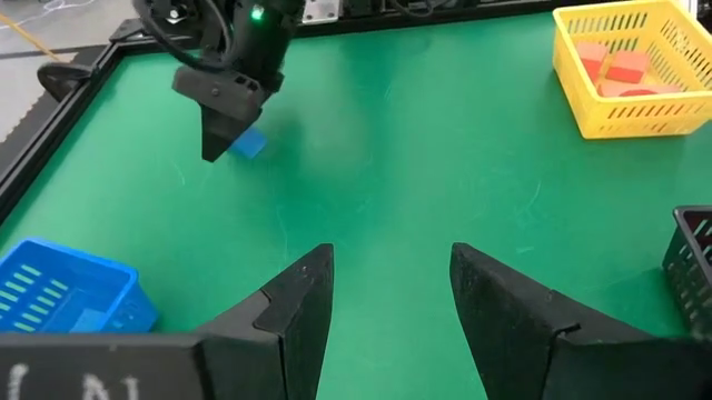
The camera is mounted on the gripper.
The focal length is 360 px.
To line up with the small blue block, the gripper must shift left.
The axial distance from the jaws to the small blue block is 283 mm.
